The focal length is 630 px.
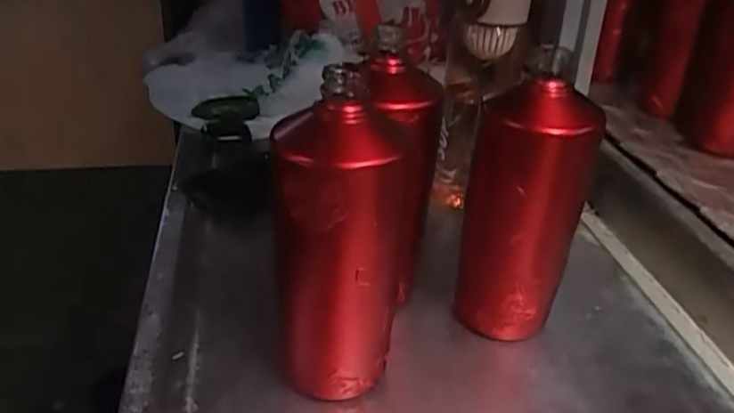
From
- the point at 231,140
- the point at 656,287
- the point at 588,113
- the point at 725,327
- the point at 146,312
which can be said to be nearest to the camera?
the point at 588,113

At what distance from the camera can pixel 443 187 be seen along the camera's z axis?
75.1 centimetres

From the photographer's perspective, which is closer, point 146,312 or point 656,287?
point 146,312

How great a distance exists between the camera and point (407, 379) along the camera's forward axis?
0.461 meters

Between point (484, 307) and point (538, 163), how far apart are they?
12.7 centimetres

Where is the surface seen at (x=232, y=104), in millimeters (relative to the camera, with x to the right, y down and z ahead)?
(-198, -149, 919)

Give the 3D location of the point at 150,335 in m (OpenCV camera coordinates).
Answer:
(-0.162, 0.096, 0.469)

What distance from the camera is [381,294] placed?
38.9 centimetres

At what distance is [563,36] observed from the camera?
638 millimetres

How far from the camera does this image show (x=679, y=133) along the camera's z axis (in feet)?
2.861

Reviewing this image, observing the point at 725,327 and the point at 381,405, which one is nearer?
the point at 381,405

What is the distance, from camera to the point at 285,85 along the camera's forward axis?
0.894m

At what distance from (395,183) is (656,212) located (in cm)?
40.8

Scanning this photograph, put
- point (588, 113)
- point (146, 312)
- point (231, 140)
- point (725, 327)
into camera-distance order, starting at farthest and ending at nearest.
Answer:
point (231, 140), point (725, 327), point (146, 312), point (588, 113)

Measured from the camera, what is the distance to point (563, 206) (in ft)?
1.471

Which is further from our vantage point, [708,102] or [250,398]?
[708,102]

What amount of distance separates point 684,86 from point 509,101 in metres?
0.532

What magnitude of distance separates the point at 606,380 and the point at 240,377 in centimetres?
27.3

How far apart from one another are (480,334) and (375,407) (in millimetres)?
112

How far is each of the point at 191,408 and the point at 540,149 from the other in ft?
0.941

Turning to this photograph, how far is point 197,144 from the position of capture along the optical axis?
2.794 feet

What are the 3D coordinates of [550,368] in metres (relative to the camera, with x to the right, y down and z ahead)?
(0.140, 0.125, 0.480)

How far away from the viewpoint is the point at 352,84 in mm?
377
